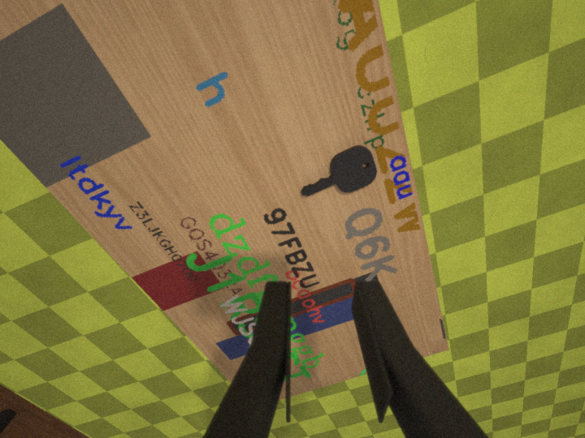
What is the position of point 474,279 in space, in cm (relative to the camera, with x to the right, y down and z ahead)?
(14.4, 4.8, 20.3)

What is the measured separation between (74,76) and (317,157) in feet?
0.421

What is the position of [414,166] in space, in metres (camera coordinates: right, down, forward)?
(0.075, -0.032, 0.157)

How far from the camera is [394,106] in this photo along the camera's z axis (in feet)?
0.460

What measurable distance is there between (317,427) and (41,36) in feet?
1.312

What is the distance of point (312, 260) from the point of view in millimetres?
186

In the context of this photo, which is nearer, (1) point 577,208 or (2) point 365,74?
(2) point 365,74

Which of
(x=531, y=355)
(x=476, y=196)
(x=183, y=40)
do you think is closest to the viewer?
(x=183, y=40)

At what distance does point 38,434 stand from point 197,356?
2118 mm

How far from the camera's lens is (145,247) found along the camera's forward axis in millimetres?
173

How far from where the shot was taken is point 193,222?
0.166 metres

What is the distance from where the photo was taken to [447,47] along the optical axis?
0.129 metres

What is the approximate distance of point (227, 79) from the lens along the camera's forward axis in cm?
13.0

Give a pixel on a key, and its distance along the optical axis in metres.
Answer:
(347,172), 0.152 metres

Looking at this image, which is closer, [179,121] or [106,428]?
[179,121]

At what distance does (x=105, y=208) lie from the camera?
0.521ft

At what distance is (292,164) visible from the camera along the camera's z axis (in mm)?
152

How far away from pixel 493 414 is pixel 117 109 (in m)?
0.471
